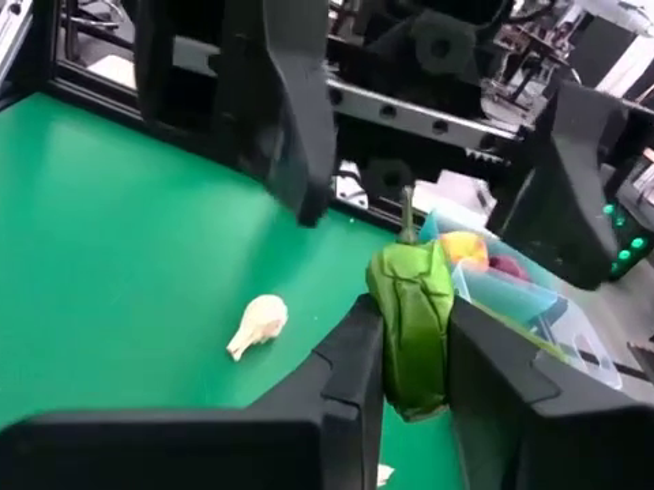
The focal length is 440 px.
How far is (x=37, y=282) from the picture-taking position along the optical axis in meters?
0.381

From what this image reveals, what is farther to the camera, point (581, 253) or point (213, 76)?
point (213, 76)

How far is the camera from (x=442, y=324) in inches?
3.55

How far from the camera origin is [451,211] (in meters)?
0.702

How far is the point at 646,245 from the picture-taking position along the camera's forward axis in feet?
9.693

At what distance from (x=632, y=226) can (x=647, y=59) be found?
149.1 cm

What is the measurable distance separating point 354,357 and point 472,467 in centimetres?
3.3

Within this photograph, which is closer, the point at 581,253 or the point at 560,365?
the point at 560,365

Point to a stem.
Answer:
(408,227)

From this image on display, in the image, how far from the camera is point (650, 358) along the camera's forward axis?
2526 millimetres

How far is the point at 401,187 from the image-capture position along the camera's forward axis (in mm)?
186

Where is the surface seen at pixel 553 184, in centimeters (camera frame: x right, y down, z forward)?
(7.3, -1.9, 13.6)

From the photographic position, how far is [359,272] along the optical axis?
56.9cm

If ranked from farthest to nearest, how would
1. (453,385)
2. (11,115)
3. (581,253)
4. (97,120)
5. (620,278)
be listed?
(620,278) → (97,120) → (11,115) → (581,253) → (453,385)

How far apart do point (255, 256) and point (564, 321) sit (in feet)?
1.380

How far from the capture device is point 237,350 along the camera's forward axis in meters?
0.394

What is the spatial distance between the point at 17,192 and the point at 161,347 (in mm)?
219

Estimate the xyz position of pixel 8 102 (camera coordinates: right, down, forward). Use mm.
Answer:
(-369, -166, 539)
